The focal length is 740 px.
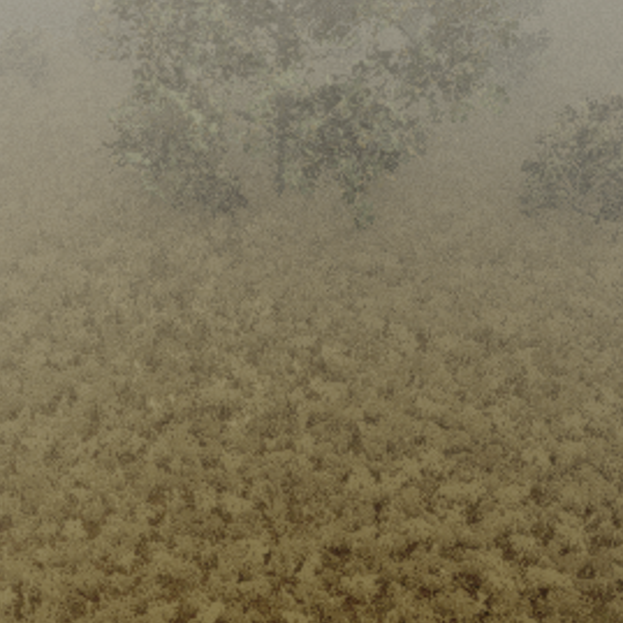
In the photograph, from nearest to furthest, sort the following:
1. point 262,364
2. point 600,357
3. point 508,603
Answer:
point 508,603 → point 262,364 → point 600,357

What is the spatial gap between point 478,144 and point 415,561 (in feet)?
68.7

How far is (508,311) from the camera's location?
20224 millimetres

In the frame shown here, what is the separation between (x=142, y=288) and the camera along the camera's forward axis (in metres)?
19.8

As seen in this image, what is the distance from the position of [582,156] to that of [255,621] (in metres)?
19.5

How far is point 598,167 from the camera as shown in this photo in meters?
24.9

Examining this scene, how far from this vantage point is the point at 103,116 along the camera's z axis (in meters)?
30.7

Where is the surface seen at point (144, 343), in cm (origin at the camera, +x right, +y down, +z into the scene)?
(-407, 90, 1801)

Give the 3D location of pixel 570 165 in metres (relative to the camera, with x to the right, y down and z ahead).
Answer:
(8.18, -4.28, 25.66)

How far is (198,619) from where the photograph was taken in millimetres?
11297

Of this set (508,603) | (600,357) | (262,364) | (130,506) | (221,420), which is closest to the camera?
(508,603)

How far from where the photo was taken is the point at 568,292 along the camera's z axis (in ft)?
70.2

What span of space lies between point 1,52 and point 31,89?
1.91 meters

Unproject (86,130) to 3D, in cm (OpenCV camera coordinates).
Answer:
(-803, -605, 2778)

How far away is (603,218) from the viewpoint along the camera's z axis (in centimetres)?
2606

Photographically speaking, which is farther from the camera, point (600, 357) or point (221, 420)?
point (600, 357)

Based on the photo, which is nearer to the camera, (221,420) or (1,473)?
(1,473)

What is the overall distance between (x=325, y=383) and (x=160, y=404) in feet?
12.6

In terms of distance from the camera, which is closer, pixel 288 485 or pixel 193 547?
pixel 193 547

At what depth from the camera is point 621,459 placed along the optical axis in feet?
52.1

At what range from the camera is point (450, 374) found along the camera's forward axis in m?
18.0

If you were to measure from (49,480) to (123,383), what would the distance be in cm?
324
